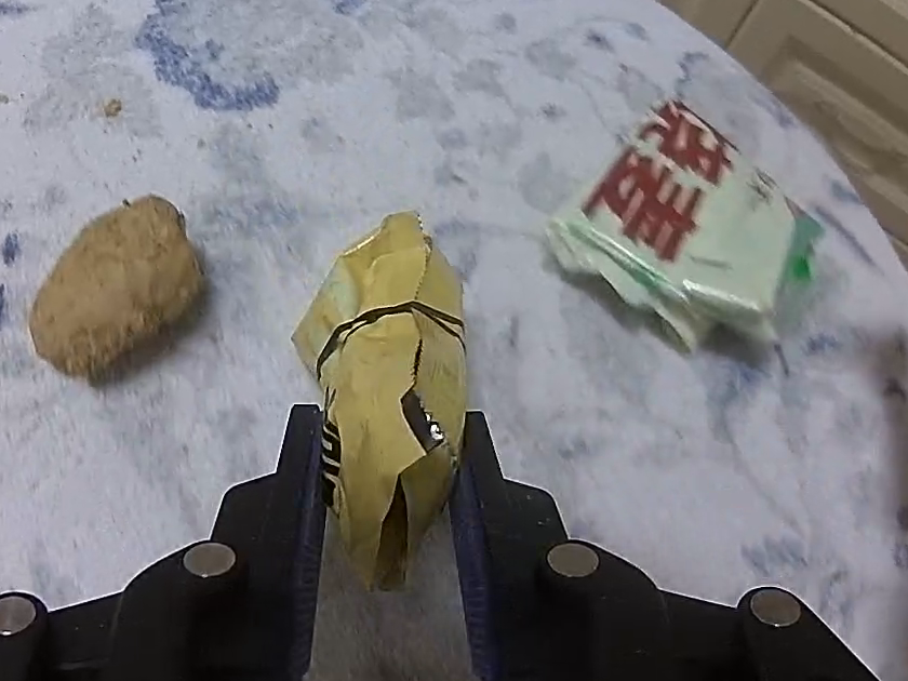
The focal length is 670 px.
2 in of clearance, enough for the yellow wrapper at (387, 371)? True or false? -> true
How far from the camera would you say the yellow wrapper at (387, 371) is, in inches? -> 4.5 in
